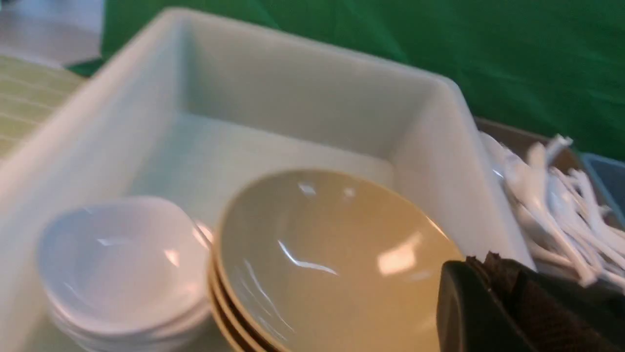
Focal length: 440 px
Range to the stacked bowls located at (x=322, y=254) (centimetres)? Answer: 41.2 cm.
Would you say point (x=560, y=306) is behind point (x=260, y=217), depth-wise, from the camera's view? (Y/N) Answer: N.
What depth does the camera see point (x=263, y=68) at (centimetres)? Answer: 61.0 cm.
